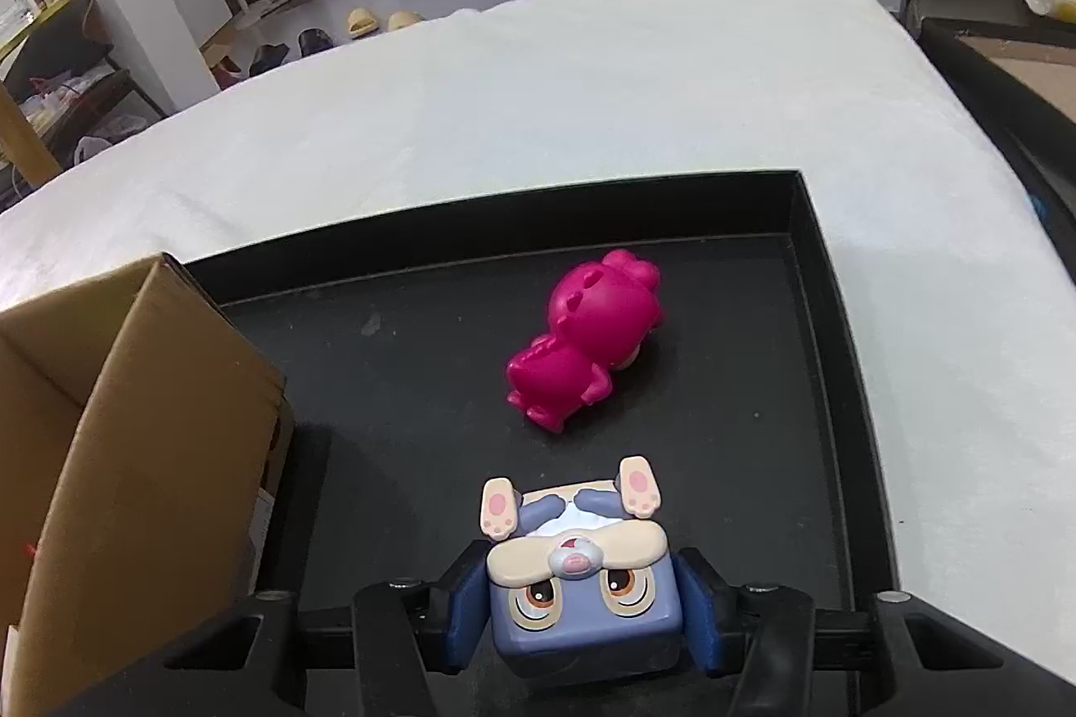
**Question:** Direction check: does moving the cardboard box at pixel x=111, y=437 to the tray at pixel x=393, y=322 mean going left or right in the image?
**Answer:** right

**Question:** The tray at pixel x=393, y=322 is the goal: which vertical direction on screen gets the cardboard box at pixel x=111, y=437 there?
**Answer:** up

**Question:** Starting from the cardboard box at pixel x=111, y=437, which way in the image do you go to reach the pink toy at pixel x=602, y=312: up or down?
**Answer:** up

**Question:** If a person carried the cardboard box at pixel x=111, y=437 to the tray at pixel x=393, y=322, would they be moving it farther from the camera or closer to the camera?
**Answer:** farther

